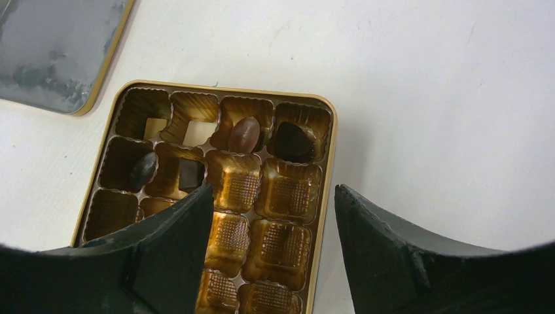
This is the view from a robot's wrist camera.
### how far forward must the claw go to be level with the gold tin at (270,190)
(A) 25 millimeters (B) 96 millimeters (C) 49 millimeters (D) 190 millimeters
(C) 49 millimeters

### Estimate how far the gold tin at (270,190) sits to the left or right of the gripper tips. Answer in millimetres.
3 millimeters left

